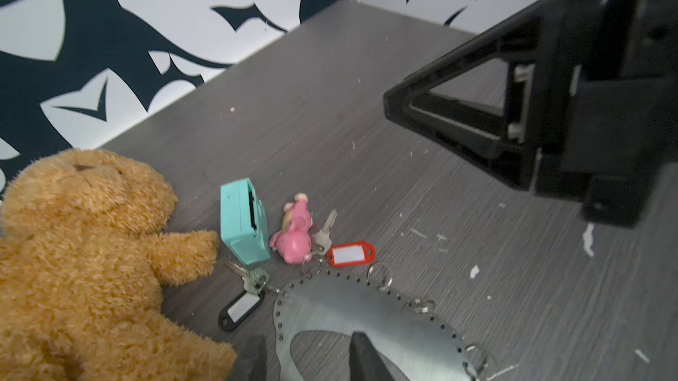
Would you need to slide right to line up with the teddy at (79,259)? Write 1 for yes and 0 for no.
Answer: 0
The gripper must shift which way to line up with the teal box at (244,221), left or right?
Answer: left
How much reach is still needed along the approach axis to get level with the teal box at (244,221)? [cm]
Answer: 14.3 centimetres
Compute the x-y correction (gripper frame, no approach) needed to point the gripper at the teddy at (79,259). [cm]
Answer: 17.7 centimetres to the left; 4.8 centimetres down
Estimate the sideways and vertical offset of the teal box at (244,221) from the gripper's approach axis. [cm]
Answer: 5.2 centimetres to the left; 3.7 centimetres down
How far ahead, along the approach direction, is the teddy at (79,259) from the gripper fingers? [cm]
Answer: 10.9 centimetres
